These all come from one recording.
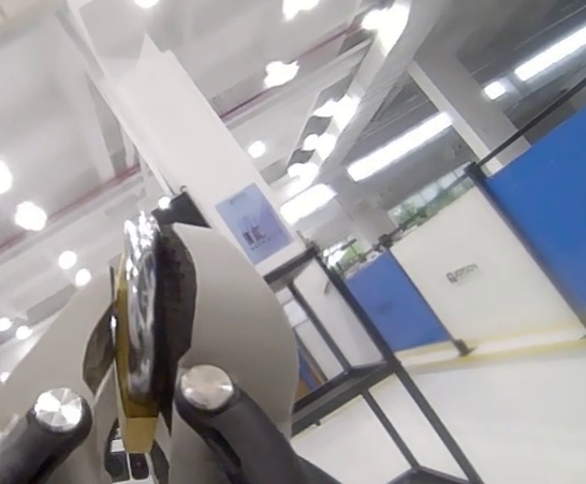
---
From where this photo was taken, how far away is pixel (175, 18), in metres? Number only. 4.16
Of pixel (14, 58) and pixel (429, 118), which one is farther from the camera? pixel (429, 118)
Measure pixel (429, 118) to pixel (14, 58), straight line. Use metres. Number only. 5.18
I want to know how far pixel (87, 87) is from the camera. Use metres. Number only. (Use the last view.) 4.32
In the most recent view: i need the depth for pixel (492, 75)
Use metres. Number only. 6.86
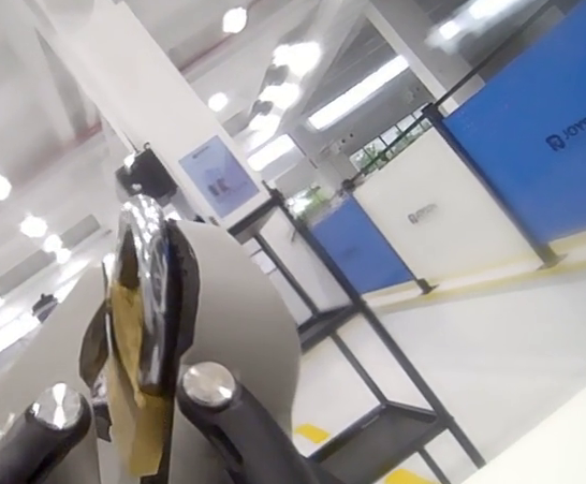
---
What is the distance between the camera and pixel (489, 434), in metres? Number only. 2.11
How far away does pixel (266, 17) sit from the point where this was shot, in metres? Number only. 5.88
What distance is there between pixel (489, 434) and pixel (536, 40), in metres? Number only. 1.68
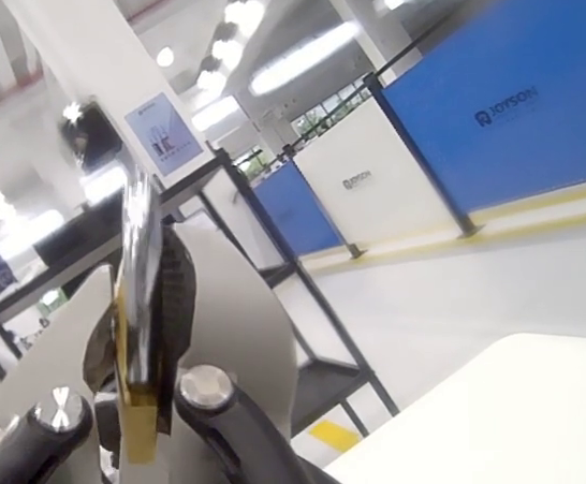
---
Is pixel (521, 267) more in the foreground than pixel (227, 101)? yes
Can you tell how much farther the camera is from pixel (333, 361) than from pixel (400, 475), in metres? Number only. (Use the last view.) 1.00
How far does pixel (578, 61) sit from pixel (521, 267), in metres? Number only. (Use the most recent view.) 0.87
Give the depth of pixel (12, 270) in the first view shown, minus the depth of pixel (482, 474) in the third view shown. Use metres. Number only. 5.30
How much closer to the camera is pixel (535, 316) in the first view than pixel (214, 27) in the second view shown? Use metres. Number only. 1.95
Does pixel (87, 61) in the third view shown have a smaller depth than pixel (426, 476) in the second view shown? no
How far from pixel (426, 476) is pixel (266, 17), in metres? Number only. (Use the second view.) 5.17
